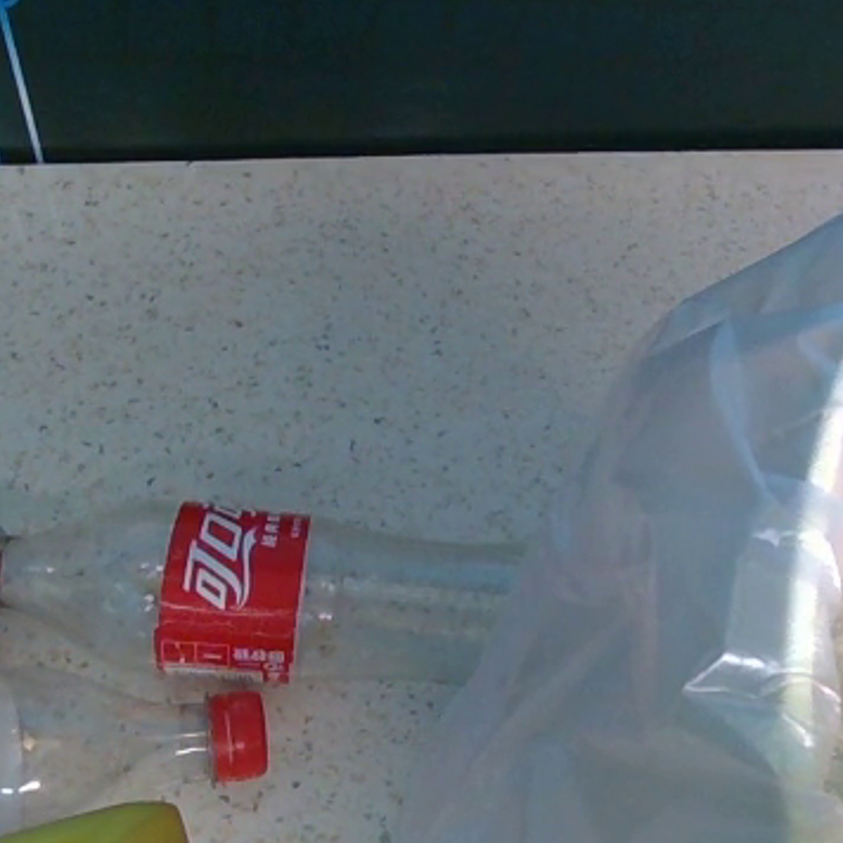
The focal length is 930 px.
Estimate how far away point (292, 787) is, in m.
0.34
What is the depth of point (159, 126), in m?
0.45
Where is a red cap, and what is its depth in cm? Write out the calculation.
Pixel: (237, 716)
Endpoints: (235, 692), (242, 779)
Size in pixels = sqrt((242 - 235)^2 + (779 - 692)^2) = 87 px
Real size ≈ 2.9 cm
Depth = focal length * real size / size in pixels = 930 * 2.9 / 87 = 31.0 cm
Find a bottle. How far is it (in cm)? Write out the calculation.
Pixel: (185, 590)
Endpoints: (201, 672), (221, 508)
Size in pixels = sqrt((221 - 201)^2 + (672 - 508)^2) = 165 px
Real size ≈ 5.7 cm
Depth = focal length * real size / size in pixels = 930 * 5.7 / 165 = 32.1 cm
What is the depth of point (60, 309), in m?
0.41
